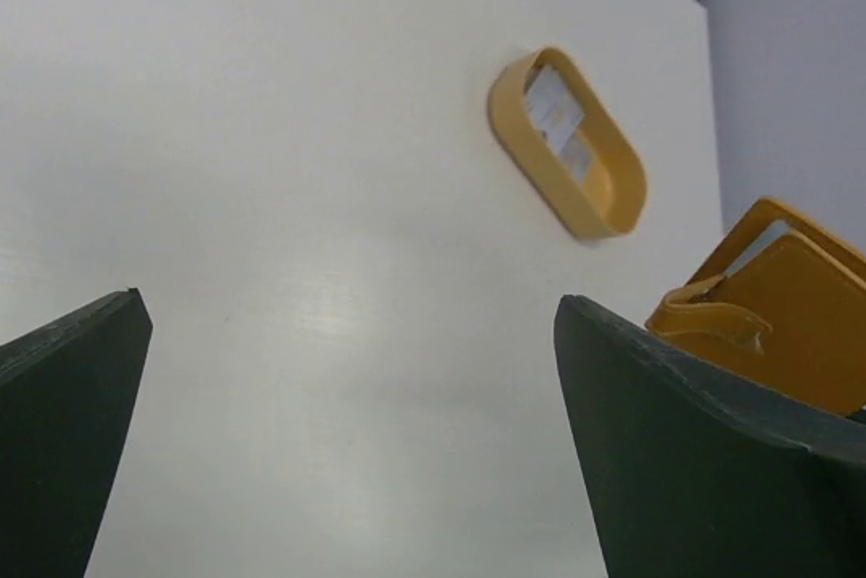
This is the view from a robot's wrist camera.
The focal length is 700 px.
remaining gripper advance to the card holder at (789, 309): 7 centimeters
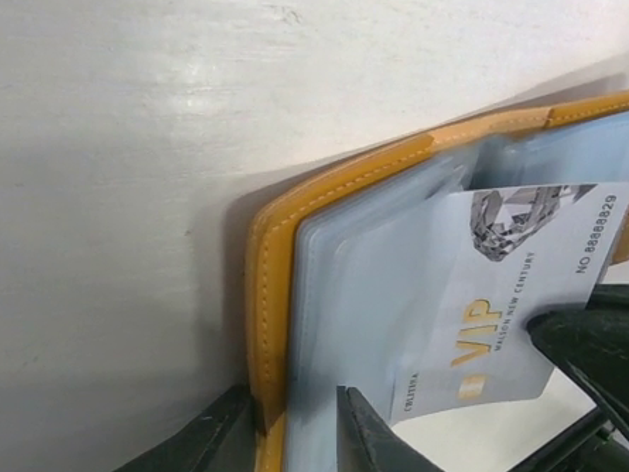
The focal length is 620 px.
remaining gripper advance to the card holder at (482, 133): 5 centimeters
